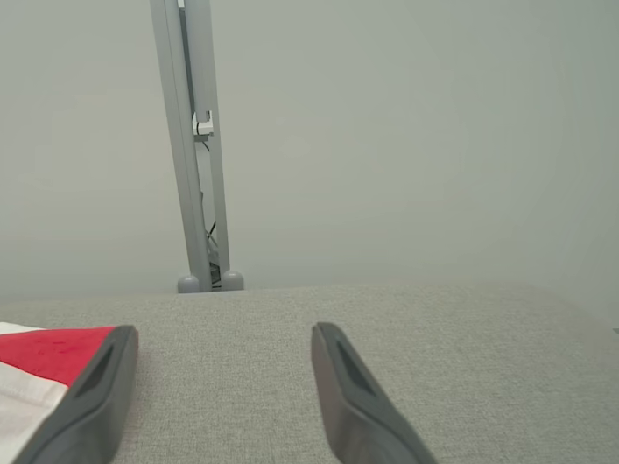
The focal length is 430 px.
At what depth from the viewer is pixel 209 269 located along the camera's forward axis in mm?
741

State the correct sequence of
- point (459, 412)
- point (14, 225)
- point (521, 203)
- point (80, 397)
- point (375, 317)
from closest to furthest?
point (80, 397) < point (459, 412) < point (375, 317) < point (14, 225) < point (521, 203)

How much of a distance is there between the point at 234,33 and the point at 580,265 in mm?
679

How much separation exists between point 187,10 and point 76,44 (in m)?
0.154

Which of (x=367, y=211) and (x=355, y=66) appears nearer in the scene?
(x=355, y=66)

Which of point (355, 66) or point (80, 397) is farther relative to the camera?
point (355, 66)

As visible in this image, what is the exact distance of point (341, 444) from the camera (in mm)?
81

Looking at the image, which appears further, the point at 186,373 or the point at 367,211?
the point at 367,211

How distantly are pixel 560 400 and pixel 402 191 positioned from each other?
1.472 feet

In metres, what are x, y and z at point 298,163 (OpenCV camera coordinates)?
(-0.019, -0.102, 0.686)

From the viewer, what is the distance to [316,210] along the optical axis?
719 millimetres

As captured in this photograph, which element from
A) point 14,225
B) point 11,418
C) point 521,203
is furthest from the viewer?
point 521,203

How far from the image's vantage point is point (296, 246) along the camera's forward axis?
74.1 cm

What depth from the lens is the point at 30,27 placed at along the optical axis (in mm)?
546

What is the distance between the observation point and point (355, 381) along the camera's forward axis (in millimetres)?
90

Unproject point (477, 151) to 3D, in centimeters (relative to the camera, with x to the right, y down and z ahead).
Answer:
(24.1, -11.3, 72.2)

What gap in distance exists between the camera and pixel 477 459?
26.1 cm

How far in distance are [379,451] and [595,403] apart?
0.318m

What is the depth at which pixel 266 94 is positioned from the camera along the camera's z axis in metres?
0.640

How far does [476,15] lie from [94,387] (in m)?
0.693

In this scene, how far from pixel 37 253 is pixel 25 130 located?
200 millimetres

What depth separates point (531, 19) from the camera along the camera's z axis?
661 millimetres

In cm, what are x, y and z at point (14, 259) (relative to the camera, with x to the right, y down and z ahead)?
(-49.3, 3.9, 65.1)
